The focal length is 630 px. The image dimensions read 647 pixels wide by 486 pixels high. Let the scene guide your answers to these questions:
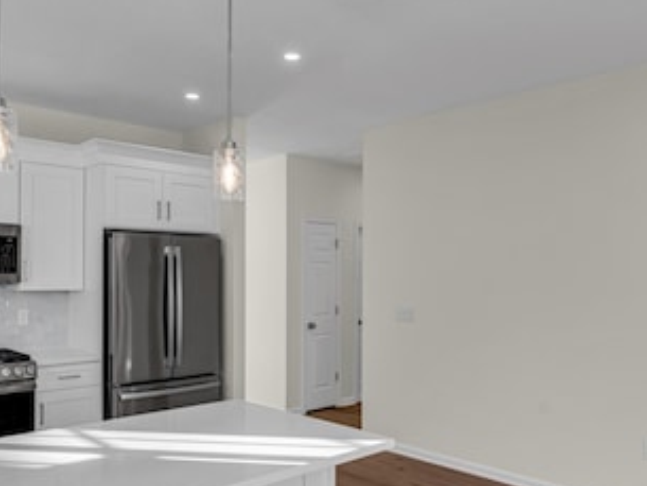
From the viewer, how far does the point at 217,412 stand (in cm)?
248

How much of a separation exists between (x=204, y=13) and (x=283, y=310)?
12.1 ft

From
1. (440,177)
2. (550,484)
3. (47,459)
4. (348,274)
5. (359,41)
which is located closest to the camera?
(47,459)

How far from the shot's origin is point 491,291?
4479 mm

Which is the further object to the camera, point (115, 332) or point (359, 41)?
point (115, 332)

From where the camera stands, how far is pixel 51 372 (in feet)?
12.9

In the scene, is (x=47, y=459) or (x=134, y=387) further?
(x=134, y=387)

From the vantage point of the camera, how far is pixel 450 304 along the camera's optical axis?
4721 mm

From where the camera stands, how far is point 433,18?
10.2 ft

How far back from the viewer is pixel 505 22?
10.4ft

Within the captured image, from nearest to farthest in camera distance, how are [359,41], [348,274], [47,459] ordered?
[47,459] < [359,41] < [348,274]

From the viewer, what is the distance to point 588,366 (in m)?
3.94

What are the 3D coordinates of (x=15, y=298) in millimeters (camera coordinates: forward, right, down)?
(4328, -2126, 386)

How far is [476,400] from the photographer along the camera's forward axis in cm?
451

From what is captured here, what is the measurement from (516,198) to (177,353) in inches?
102

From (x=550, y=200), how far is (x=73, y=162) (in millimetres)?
3221

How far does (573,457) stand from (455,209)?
1888mm

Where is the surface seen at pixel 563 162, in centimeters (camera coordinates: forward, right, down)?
(413, 155, -52)

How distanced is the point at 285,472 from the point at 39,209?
3088 millimetres

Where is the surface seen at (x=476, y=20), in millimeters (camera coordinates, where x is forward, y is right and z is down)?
(3132, 744, -1079)

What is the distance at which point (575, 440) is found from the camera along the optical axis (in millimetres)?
3965

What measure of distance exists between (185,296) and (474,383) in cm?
217
